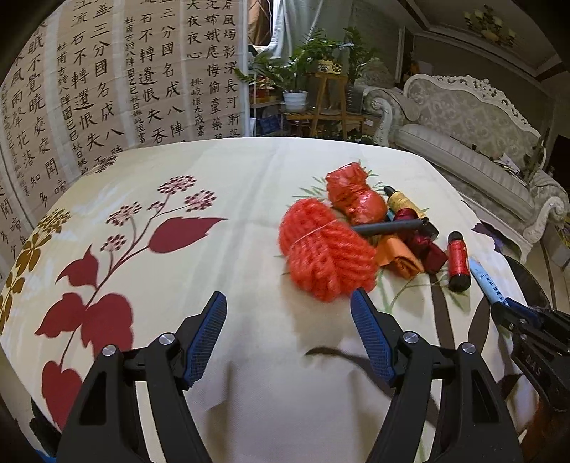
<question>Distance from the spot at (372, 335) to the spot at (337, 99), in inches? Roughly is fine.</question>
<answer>58 in</answer>
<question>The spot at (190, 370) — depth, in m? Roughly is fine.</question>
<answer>0.06 m</answer>
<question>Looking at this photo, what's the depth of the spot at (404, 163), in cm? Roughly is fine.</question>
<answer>35 cm</answer>
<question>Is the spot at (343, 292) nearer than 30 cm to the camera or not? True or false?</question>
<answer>true</answer>
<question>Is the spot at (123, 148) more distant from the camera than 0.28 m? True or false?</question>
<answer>true</answer>
